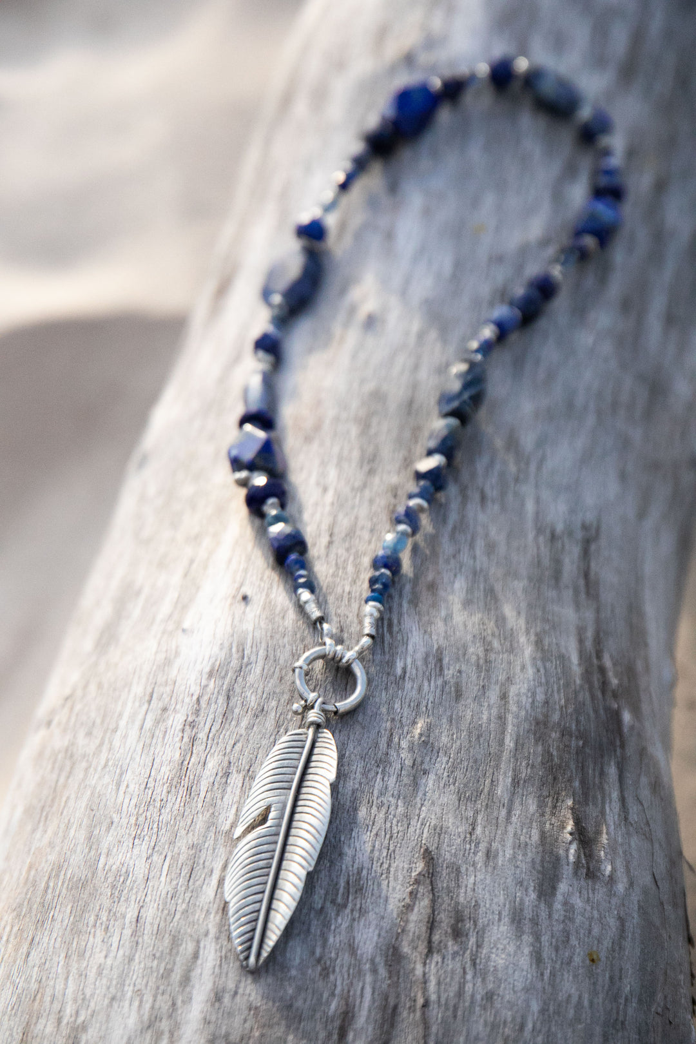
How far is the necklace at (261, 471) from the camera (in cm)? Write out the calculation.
Edges: (611, 120), (231, 931)
Physical span: about 25.2 cm
Span in pixels = sqrt((611 - 231)^2 + (931 - 120)^2) = 896 px
Focal length: about 2300 px
Depth = focal length * physical span / span in pixels = 2300 * 25.2 / 896 = 64.7 cm
